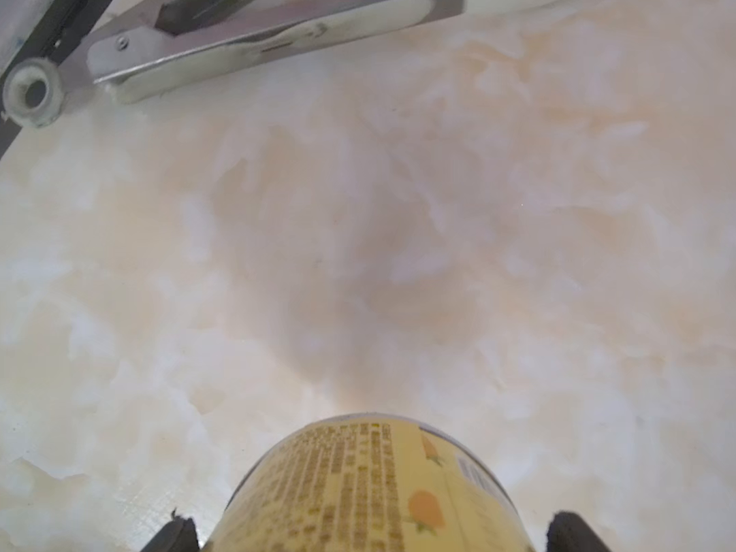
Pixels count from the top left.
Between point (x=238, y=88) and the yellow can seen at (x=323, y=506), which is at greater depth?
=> Point (x=238, y=88).
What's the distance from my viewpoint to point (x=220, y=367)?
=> Roughly 17.6 cm.
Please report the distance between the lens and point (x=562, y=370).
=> Roughly 18.0 cm.
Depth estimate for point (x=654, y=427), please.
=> Roughly 17.9 cm.
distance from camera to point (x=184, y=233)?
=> Roughly 17.9 cm.
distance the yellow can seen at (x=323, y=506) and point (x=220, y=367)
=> Roughly 12.1 cm.
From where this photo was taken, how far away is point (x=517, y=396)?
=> Roughly 17.9 cm.
